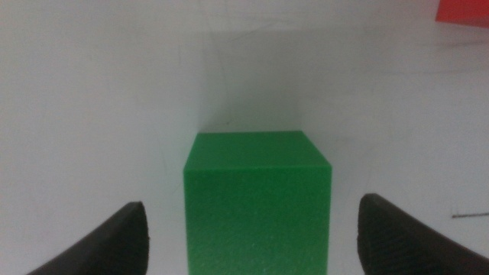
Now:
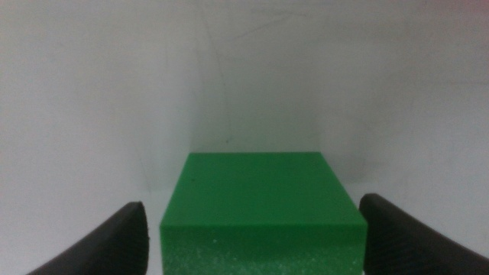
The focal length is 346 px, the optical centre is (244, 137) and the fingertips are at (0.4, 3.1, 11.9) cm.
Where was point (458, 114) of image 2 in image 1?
[409, 98]
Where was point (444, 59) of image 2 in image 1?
[395, 55]
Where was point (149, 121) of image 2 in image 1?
[165, 108]
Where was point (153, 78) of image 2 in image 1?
[169, 73]
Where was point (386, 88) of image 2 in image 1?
[352, 79]
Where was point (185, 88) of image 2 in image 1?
[193, 81]
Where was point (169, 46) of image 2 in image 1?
[181, 47]
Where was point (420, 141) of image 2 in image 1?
[381, 120]
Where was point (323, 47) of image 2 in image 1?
[302, 47]
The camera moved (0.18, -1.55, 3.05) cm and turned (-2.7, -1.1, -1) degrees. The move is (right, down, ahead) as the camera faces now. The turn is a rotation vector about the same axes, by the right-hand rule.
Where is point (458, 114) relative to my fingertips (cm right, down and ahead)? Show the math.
In image 1: (409, 98)
Lens distortion: small
Corrected for the turn = (409, 98) rotated by (2.7, 1.1, 1) degrees = (419, 84)
Shift in x = 419 - 458 = -39 px
Pixels from centre = 419 - 244 = 175 px
Depth = (focal length × move right - pixels from centre × move ahead) / shift = (346 × 0.18 - 175 × 3.05) / (-39) = (62.28 - 533.75) / (-39) = -471.47 / (-39) = 12.1 cm
Right of the camera = (x - centre x) × depth / focal length = (458 - 244) × 12.1 / 346 = 7.5 cm
Down from the camera = (y - centre y) × depth / focal length = (114 - 137) × 12.1 / 346 = -0.8 cm
Offset = (right, down, depth) - fingertips = (7.5, -0.8, 12.1) - (0.4, 3.1, 11.9) = (7.1, -3.9, 0.2) cm
Between the fingers? no
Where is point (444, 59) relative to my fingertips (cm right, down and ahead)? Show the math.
In image 1: (395, 55)
Lens distortion: small
Corrected for the turn = (395, 55) rotated by (2.7, 1.1, 1) degrees = (406, 40)
Shift in x = 406 - 444 = -38 px
Pixels from centre = 406 - 244 = 162 px
Depth = (focal length × move right - pixels from centre × move ahead) / shift = (346 × 0.18 - 162 × 3.05) / (-38) = (62.28 - 494.1) / (-38) = -431.82 / (-38) = 11.4 cm
Right of the camera = (x - centre x) × depth / focal length = (444 - 244) × 11.4 / 346 = 6.6 cm
Down from the camera = (y - centre y) × depth / focal length = (59 - 137) × 11.4 / 346 = -2.6 cm
Offset = (right, down, depth) - fingertips = (6.6, -2.6, 11.4) - (0.4, 3.1, 11.9) = (6.2, -5.7, -0.5) cm
Between the fingers? no
